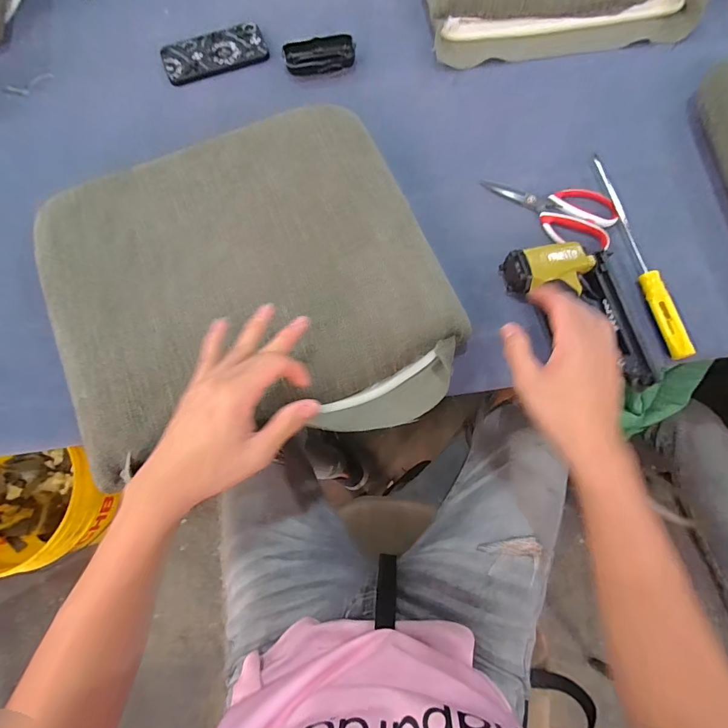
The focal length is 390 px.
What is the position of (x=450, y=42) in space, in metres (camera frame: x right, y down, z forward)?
(0.134, -0.502, 0.615)

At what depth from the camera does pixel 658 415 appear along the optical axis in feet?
2.39

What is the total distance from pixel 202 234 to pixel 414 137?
1.115 feet

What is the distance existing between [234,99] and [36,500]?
0.99 m

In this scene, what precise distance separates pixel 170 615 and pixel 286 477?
80.3 cm

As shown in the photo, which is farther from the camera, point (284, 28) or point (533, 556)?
point (284, 28)

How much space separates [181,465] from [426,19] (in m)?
0.75

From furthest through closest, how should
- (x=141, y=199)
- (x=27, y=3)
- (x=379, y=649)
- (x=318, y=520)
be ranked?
(x=27, y=3) → (x=318, y=520) → (x=141, y=199) → (x=379, y=649)

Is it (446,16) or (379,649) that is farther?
(446,16)

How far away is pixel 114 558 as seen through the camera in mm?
292

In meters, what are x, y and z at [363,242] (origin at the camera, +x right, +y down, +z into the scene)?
(0.000, -0.140, 0.453)

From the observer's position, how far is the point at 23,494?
0.94 m

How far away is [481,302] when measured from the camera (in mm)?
505

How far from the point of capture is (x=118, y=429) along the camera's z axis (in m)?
0.40

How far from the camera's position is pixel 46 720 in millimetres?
272

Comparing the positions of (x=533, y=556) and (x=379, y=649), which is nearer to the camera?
(x=379, y=649)

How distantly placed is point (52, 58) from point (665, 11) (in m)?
0.97

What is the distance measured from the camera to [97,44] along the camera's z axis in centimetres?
61.4

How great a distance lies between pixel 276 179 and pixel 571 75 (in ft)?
1.65

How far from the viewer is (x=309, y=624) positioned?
434mm

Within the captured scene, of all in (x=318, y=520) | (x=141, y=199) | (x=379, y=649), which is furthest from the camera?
(x=318, y=520)

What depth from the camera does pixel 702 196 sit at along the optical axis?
0.55m

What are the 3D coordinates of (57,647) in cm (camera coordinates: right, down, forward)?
(-22.6, 20.9, 29.0)
